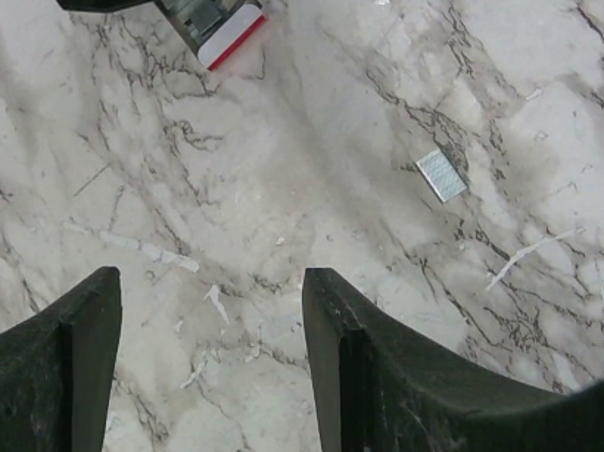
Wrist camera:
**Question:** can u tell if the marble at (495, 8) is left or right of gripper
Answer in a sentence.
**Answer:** Measured against the claw, the marble at (495, 8) lies right.

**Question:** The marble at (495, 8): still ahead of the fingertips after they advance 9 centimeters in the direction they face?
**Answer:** Yes

